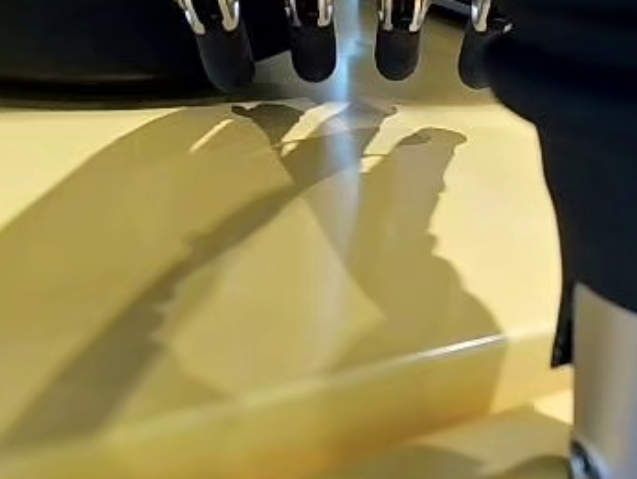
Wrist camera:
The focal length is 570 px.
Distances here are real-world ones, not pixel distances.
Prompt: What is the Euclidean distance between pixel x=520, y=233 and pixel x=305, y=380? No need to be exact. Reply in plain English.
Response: The distance separating pixel x=520, y=233 and pixel x=305, y=380 is roughly 7 cm.

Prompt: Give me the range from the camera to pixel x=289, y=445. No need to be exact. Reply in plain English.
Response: The camera's distance to pixel x=289, y=445 comes out to 9 cm.

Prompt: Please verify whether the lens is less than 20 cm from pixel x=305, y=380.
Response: yep

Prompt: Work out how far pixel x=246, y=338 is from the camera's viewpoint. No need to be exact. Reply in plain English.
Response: Pixel x=246, y=338 is at a depth of 9 cm.

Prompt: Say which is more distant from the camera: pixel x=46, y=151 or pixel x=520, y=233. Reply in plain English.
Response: Between pixel x=46, y=151 and pixel x=520, y=233, the greater distance from the camera belongs to pixel x=46, y=151.

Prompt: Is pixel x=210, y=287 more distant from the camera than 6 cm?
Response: yep

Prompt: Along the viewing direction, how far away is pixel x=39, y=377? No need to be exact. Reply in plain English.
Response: The depth of pixel x=39, y=377 is 9 cm.

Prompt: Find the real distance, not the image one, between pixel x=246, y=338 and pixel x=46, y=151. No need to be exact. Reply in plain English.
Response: As the crow flies, pixel x=246, y=338 to pixel x=46, y=151 is 9 cm.

